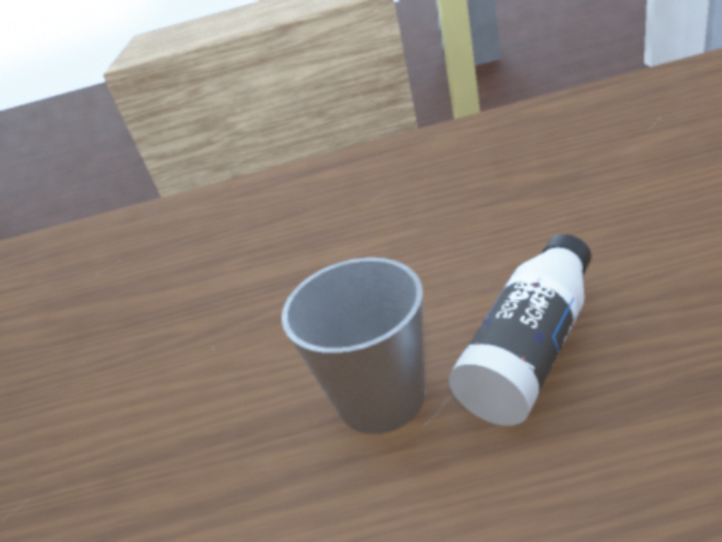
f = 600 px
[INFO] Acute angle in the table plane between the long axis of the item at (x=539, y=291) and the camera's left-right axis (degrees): 57
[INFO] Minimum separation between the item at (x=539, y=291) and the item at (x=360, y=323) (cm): 1.6
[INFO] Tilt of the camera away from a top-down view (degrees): 55
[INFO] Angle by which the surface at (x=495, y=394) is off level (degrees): 90
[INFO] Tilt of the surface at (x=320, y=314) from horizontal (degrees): 81
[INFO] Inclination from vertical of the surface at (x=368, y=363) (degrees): 9
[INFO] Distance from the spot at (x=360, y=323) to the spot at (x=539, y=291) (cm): 10.8
